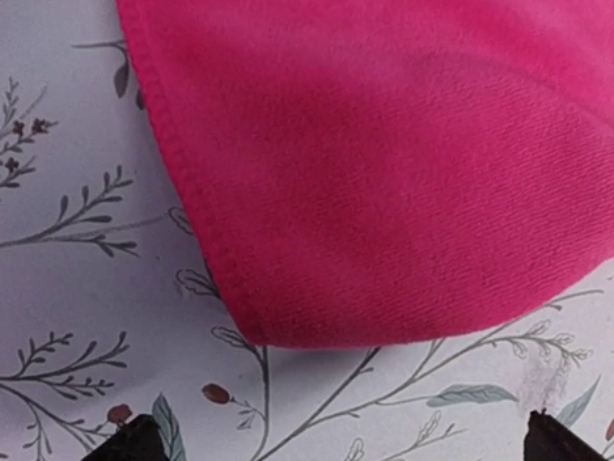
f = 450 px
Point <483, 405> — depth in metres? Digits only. 0.134
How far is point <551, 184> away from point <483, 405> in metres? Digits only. 0.077
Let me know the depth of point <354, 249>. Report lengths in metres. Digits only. 0.106
